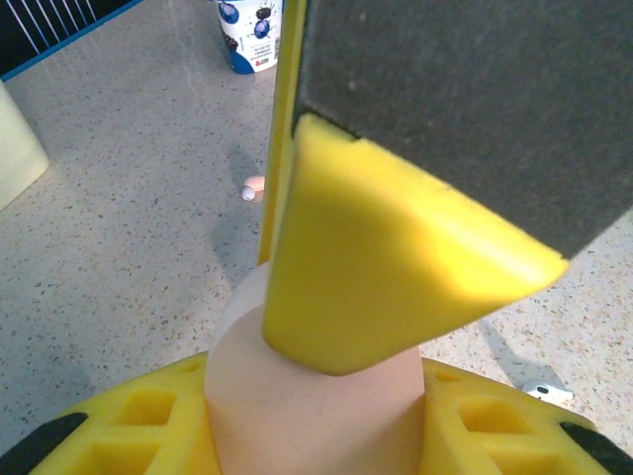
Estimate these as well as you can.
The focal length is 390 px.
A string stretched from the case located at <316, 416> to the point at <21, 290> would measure 309 mm.
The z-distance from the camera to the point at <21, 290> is 282 mm.
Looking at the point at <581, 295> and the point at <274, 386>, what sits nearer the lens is the point at <274, 386>.
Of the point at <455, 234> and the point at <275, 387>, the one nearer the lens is the point at <455, 234>.
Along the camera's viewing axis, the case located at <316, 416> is 65 mm out.
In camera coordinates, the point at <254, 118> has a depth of 416 mm.
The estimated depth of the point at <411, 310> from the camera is 47 mm.
